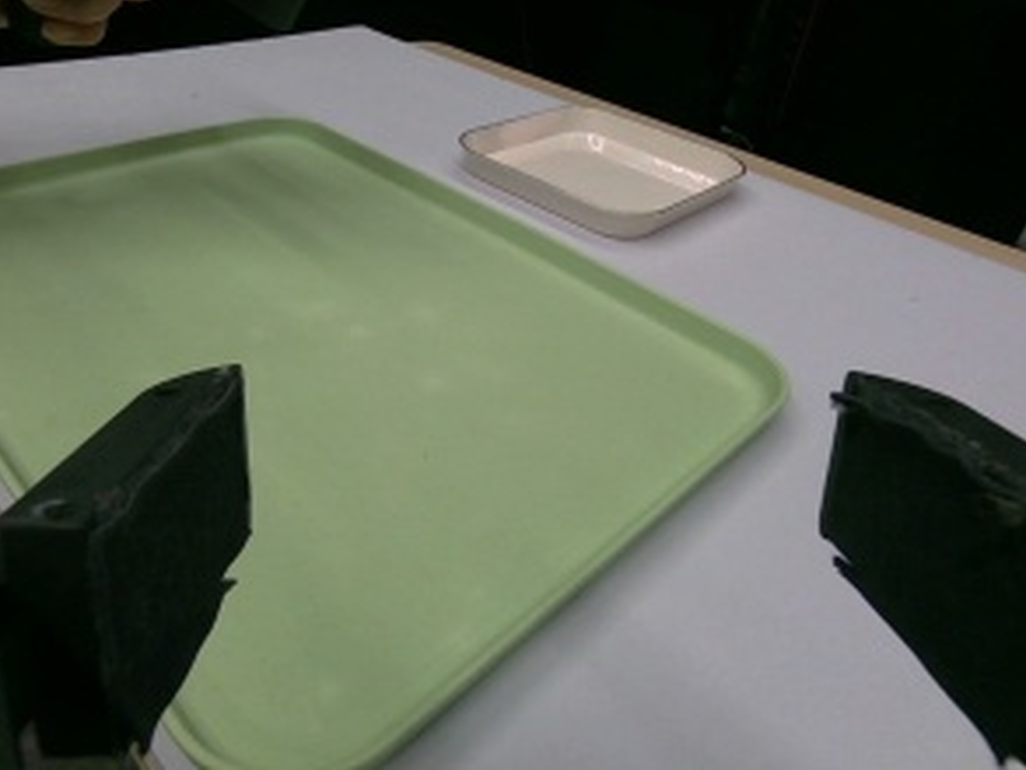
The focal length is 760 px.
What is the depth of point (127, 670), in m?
0.07
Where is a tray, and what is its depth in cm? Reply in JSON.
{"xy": [614, 173], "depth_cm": 52.0}
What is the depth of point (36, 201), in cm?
39.9
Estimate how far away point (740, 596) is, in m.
0.24
